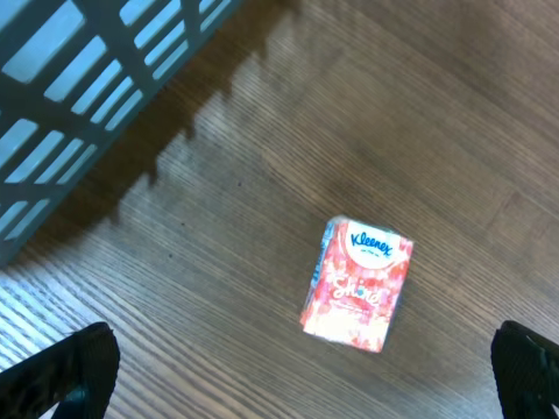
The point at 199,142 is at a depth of 25.8 centimeters.
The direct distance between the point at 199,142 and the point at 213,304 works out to 10.8 centimeters.
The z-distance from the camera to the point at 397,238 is 23.4 centimeters.
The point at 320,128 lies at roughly 26.3 centimeters from the camera.
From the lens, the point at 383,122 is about 26.6 centimeters away.
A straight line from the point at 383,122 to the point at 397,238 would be 8.6 centimeters long.
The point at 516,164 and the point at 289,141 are 17.3 centimeters apart.
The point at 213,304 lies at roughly 25.4 centimeters from the camera.
